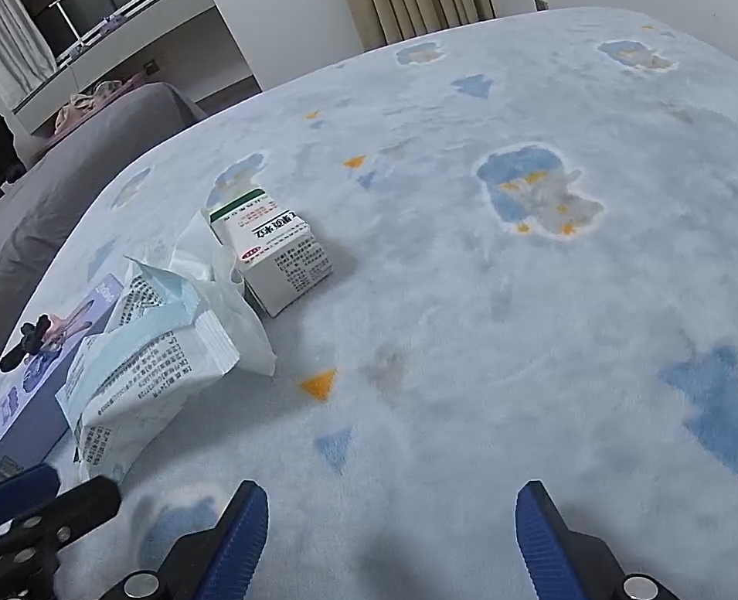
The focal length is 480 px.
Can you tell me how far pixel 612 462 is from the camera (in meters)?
0.120

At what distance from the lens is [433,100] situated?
33.8cm

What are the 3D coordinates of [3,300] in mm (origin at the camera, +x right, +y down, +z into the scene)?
(-581, -30, 595)

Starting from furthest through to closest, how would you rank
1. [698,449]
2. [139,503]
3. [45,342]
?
1. [45,342]
2. [139,503]
3. [698,449]

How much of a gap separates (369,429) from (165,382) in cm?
7.7

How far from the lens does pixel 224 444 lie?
178mm

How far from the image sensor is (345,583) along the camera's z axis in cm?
12.3

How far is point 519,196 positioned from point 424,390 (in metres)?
0.114

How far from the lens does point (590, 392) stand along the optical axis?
0.139 meters

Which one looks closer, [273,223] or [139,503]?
[139,503]

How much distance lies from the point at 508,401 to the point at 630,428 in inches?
1.63

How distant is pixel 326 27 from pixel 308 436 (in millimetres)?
2041

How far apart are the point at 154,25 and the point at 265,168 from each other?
220.6cm

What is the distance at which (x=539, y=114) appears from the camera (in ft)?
0.904

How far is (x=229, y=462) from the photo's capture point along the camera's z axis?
17.1 cm

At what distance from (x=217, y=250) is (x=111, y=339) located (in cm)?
6.3

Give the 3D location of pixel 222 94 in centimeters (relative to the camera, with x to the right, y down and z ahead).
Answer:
(-82.8, -119.8, 246.0)

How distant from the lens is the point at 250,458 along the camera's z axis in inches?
6.65

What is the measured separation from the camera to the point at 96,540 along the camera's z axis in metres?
0.167

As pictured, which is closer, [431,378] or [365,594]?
[365,594]

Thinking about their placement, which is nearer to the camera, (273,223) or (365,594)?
(365,594)

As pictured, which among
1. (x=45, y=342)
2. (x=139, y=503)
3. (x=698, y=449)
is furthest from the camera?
(x=45, y=342)

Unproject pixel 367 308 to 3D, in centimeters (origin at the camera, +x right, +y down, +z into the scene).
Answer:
(-0.1, 0.3, 20.2)
